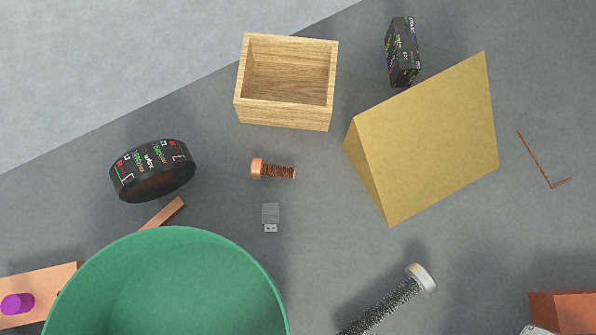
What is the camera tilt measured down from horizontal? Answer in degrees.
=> 76°
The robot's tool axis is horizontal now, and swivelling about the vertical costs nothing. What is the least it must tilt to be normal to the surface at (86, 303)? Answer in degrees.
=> 3°
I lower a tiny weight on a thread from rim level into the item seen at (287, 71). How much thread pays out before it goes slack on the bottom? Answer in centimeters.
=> 5.3 cm
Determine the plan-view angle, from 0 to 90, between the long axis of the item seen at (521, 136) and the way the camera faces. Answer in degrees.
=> 25°
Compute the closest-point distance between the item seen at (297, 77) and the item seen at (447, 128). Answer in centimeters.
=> 2.6 cm
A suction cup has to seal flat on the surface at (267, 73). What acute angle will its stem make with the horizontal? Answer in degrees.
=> 90°
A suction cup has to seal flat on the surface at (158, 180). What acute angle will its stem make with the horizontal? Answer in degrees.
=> 0°
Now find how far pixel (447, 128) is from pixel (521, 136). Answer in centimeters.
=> 12.4 cm
